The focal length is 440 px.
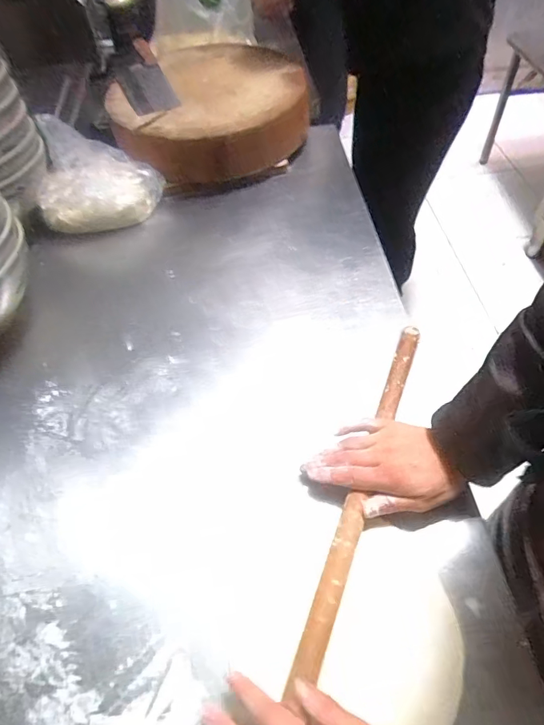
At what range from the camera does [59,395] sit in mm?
613

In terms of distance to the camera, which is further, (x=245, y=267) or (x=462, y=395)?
(x=245, y=267)

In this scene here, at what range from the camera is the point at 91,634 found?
43.9 centimetres

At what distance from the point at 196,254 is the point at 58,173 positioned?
318mm

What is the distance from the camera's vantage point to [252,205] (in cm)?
84.5

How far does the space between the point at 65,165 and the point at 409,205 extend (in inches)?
35.68

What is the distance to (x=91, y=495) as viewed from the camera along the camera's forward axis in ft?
1.712

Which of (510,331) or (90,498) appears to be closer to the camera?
(510,331)

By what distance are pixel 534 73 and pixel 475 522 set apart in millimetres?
2154

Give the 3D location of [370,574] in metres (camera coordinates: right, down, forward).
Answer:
(0.100, 0.217, 0.455)

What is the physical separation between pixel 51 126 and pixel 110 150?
0.106 m

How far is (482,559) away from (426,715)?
0.480 feet

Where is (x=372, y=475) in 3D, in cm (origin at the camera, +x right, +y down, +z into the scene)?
(10.5, 11.9, 46.4)

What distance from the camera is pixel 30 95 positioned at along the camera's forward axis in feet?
3.777

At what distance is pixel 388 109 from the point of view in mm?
1057

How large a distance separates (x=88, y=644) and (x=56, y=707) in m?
0.052

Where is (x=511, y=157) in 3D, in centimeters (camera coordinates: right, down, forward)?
(109.8, -93.8, 203.0)

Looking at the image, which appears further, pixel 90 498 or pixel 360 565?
pixel 90 498

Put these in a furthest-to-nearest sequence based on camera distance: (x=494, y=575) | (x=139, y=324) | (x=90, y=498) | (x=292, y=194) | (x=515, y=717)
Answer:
(x=292, y=194)
(x=139, y=324)
(x=90, y=498)
(x=494, y=575)
(x=515, y=717)

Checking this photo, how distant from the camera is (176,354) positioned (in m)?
0.642

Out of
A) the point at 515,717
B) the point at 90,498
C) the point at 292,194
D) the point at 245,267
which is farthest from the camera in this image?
the point at 292,194

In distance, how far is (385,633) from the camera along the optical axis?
42.5 cm

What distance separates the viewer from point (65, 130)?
0.807 meters
